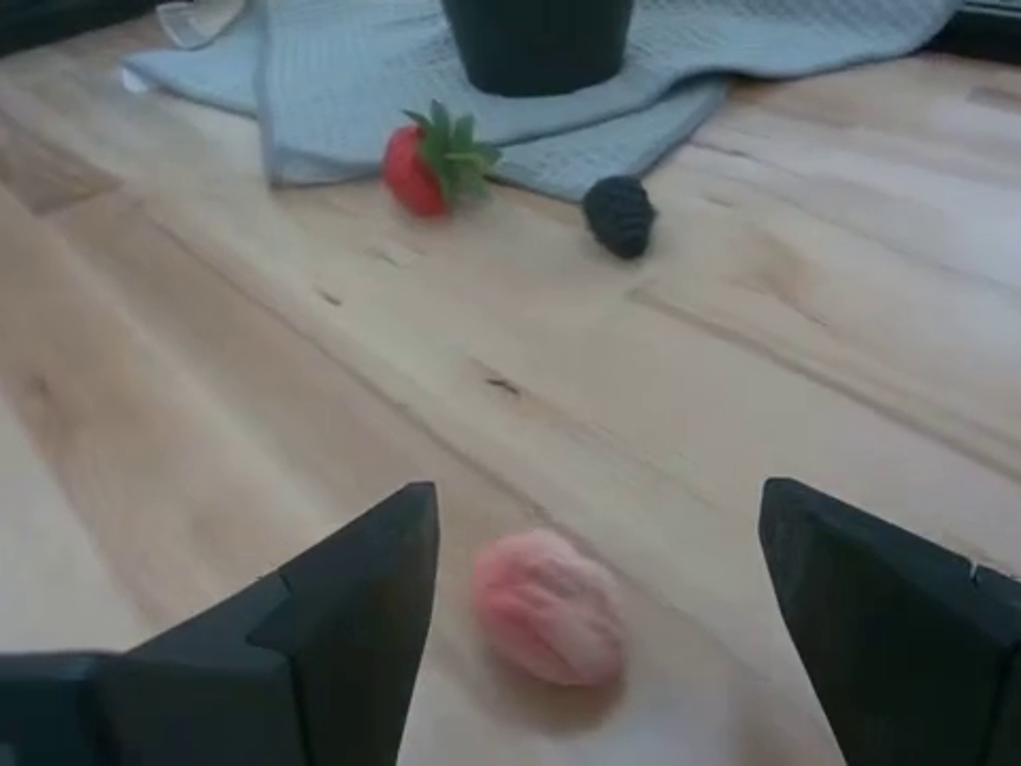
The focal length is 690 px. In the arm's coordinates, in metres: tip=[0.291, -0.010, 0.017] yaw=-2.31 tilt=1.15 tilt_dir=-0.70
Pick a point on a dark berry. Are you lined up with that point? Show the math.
Dark berry: pixel (615, 205)
Going straight down, the gripper lands at: (603, 609)
Offset right in the picture ≈ 0.013 m
Offset up in the picture ≈ 0.133 m
Picture right, in the arm's axes = (cos(yaw), sin(yaw)) = (cos(-2.31), sin(-2.31)) = (-0.674, -0.739)
Picture up, in the arm's axes = (-sin(yaw), cos(yaw)) = (0.739, -0.674)
Move = offset right × picture right + offset up × picture up = 0.013 × (-0.674, -0.739) + 0.133 × (0.739, -0.674) = (0.090, -0.099) m
Goal = tip + move = (0.291, -0.010) + (0.090, -0.099) = (0.381, -0.109) m
Distance to move = √(0.090² + (-0.099)²) = 0.134 m
Lined up (within 0.02 m)? 0.134 ≥ 0.02, so no
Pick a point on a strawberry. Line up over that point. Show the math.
Strawberry: pixel (437, 162)
Going straight down, the gripper lands at: (603, 609)
Offset right in the picture ≈ -0.048 m
Offset up in the picture ≈ 0.167 m
Picture right, in the arm's axes = (cos(yaw), sin(yaw)) = (cos(-2.31), sin(-2.31)) = (-0.674, -0.739)
Picture up, in the arm's axes = (-sin(yaw), cos(yaw)) = (0.739, -0.674)
Move = offset right × picture right + offset up × picture up = -0.048 × (-0.674, -0.739) + 0.167 × (0.739, -0.674) = (0.156, -0.077) m
Goal = tip + move = (0.291, -0.010) + (0.156, -0.077) = (0.447, -0.087) m
Distance to move = √(0.156² + (-0.077)²) = 0.174 m
Lined up to begin with (within 0.02 m)? 0.174 ≥ 0.02, so no
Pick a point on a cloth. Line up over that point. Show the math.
Cloth: pixel (317, 64)
Going straight down, the gripper lands at: (603, 609)
Offset right in the picture ≈ -0.137 m
Offset up in the picture ≈ 0.335 m
Picture right, in the arm's axes = (cos(yaw), sin(yaw)) = (cos(-2.31), sin(-2.31)) = (-0.674, -0.739)
Picture up, in the arm's axes = (-sin(yaw), cos(yaw)) = (0.739, -0.674)
Move = offset right × picture right + offset up × picture up = -0.137 × (-0.674, -0.739) + 0.335 × (0.739, -0.674) = (0.340, -0.125) m
Goal = tip + move = (0.291, -0.010) + (0.340, -0.125) = (0.631, -0.135) m
Distance to move = √(0.340² + (-0.125)²) = 0.362 m
Lined up to begin with (within 0.02 m)? 0.362 ≥ 0.02, so no
